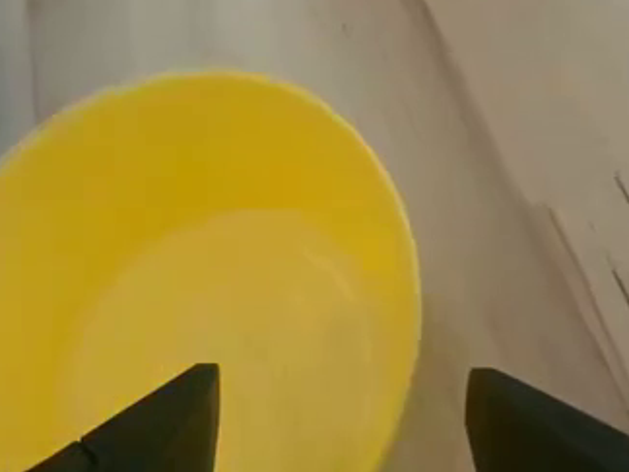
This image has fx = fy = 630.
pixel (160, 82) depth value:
0.15 metres
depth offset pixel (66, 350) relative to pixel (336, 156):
0.03 metres
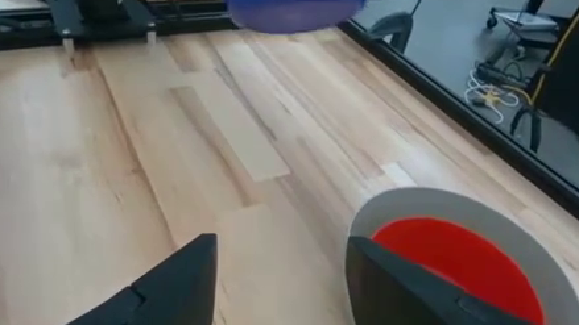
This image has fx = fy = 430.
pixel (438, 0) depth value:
3.89 metres
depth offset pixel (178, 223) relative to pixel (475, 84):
-2.43 metres
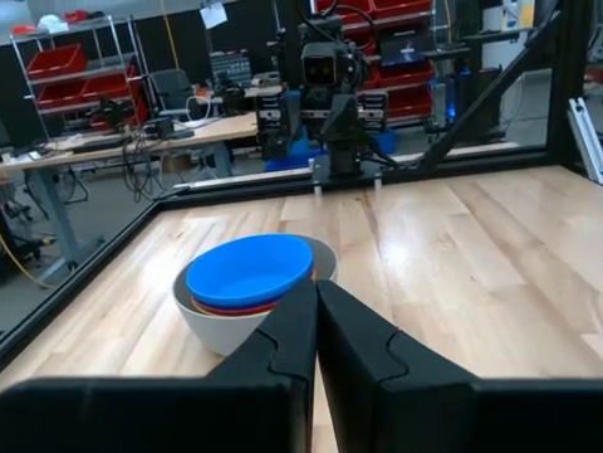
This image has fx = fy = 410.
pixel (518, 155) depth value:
0.74 metres
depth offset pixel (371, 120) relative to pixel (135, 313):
0.12 metres
